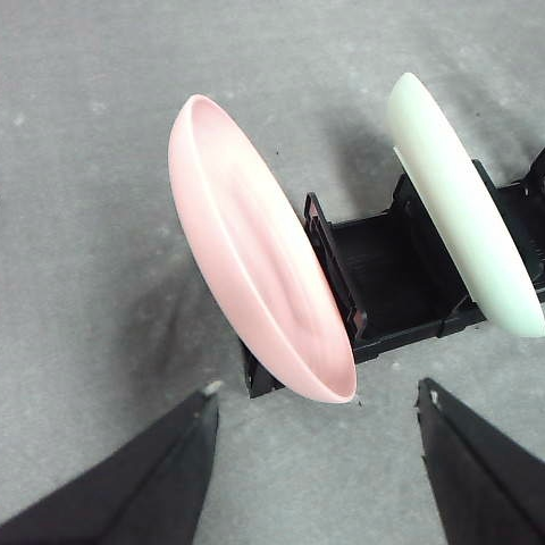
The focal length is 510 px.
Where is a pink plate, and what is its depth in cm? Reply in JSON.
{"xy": [286, 343], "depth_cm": 23.0}
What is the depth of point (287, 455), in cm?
35.7
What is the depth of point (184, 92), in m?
0.499
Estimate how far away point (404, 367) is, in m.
0.402
